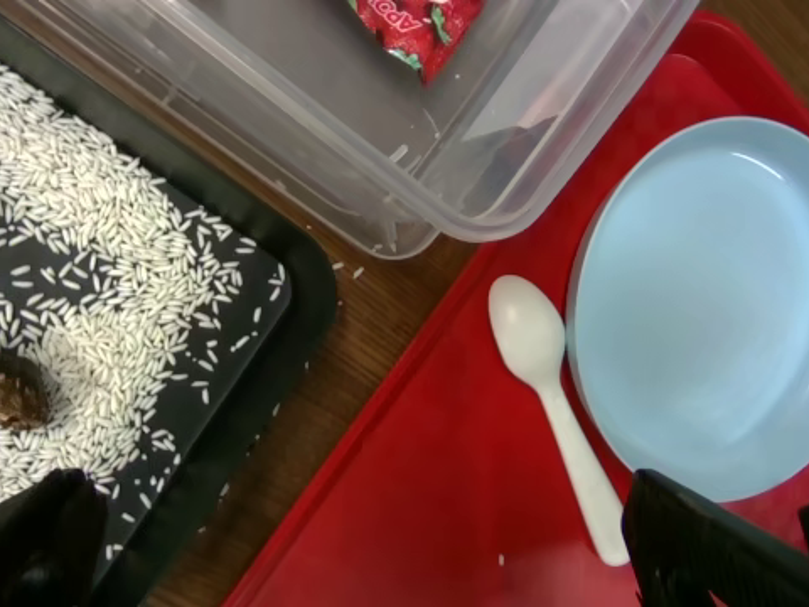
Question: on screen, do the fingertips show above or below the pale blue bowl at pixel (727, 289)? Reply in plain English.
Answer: The fingertips appear below the pale blue bowl at pixel (727, 289) in the frame.

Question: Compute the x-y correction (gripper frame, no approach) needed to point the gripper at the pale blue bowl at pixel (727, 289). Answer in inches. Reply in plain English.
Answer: Aligning the claw with the pale blue bowl at pixel (727, 289) in gripper coordinates takes 7.3 in right and 1.7 in down.

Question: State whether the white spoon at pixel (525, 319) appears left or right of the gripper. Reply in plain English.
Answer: For alignment with the white spoon at pixel (525, 319), the direction of travel is right.

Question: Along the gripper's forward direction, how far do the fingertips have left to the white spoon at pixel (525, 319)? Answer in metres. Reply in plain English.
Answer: Along where the gripper points, the separation between its tips and the white spoon at pixel (525, 319) is 0.144 m.

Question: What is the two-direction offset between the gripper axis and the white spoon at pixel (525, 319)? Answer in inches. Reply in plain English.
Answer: In gripper coordinates, pointing the fingers straight at the white spoon at pixel (525, 319) calls for a shift of 2.8 in right and 1.6 in down.

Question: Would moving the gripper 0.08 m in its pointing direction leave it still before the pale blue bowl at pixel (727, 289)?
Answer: Yes.

